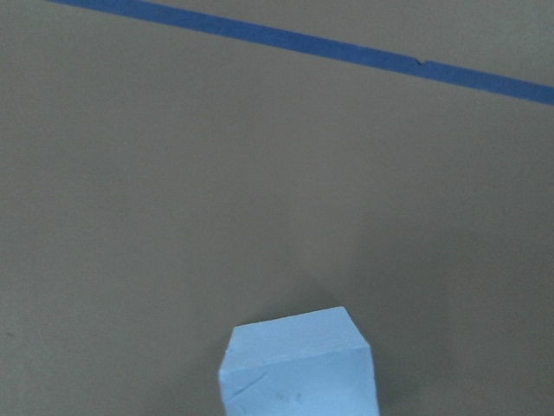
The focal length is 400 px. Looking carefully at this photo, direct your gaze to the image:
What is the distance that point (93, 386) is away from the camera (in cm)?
21.5

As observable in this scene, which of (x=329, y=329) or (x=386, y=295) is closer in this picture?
(x=329, y=329)

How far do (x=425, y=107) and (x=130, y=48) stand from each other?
0.160m

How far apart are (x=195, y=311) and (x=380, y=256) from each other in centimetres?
10.3

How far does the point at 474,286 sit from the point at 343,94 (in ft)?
0.410

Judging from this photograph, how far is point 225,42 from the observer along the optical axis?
21.3cm

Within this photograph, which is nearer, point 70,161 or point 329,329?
point 329,329

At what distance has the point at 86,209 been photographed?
213 millimetres

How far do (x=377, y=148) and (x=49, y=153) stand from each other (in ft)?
0.571

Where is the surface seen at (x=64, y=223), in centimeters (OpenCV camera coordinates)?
(-11.3, 0.7, 21.3)

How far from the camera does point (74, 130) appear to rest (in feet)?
0.697

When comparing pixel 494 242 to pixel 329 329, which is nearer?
pixel 329 329

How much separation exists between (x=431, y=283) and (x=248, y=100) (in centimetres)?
13.8

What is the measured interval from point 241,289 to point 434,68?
157 millimetres

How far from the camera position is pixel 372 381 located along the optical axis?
0.508 ft

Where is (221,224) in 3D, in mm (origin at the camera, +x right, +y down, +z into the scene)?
(-30, 8, 214)

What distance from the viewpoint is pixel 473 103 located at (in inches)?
8.47

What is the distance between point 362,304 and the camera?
21.6cm

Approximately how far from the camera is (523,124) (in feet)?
0.707

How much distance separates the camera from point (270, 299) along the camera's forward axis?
215 millimetres

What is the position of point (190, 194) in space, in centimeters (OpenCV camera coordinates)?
(-4.6, -0.8, 21.4)
